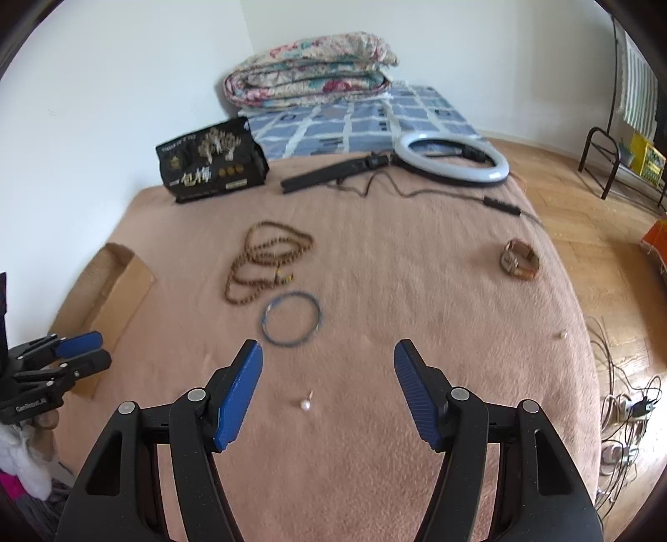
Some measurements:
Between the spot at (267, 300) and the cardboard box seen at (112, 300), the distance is 24.6 cm.
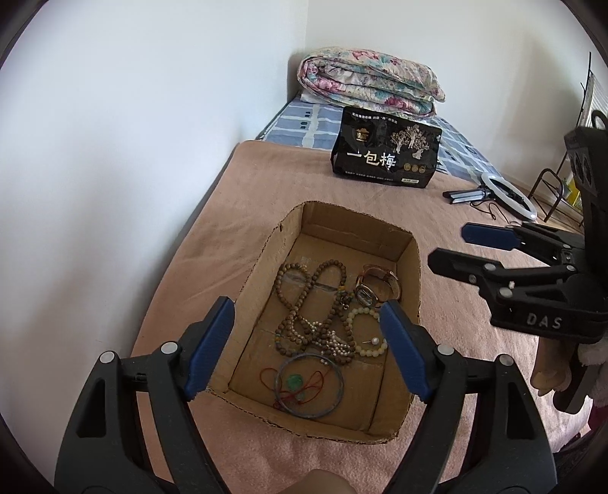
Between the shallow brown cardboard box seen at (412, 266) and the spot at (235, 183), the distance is 35.0 cm.
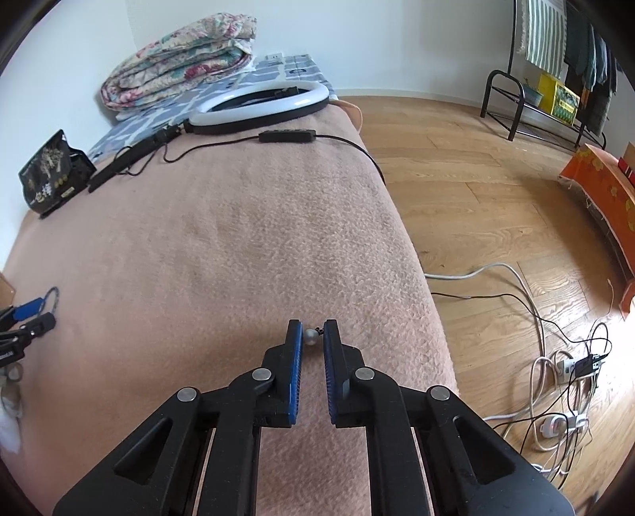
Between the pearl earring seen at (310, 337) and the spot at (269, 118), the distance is 30.0 cm.
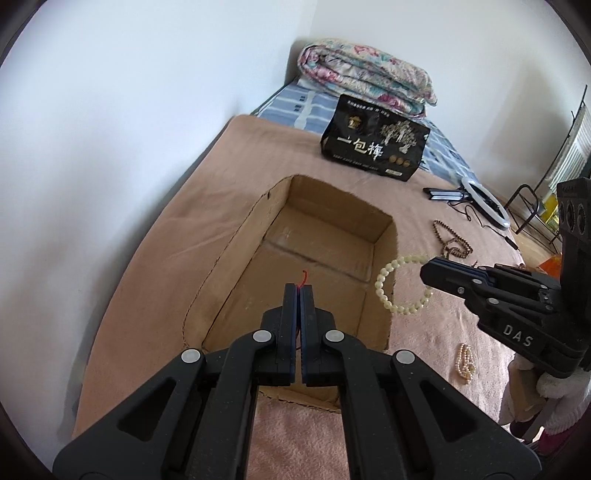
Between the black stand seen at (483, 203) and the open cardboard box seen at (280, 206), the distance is 64.0 cm.
